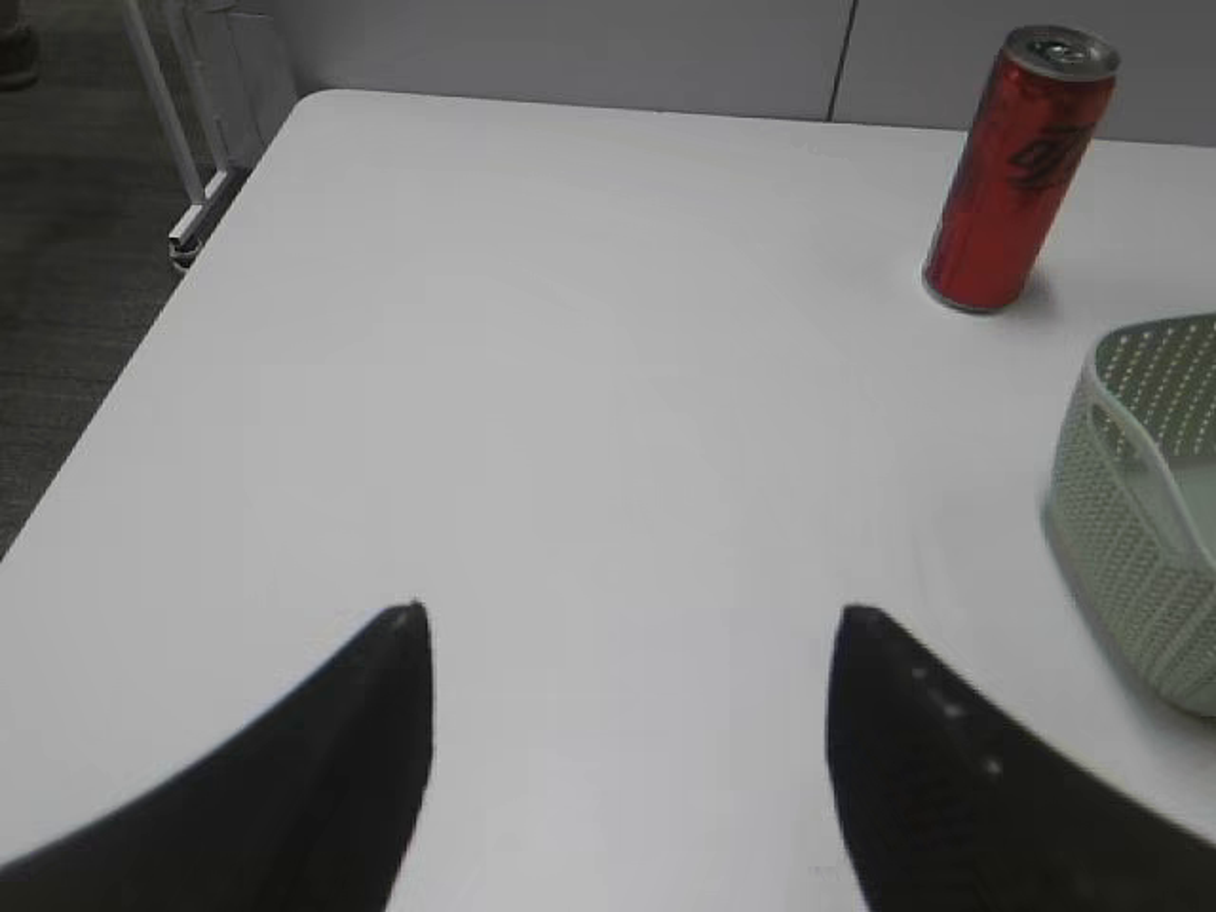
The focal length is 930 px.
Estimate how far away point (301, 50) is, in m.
0.676
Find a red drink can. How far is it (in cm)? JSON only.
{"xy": [1049, 90], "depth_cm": 43.7}
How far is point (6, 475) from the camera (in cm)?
132.7
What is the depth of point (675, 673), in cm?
38.4
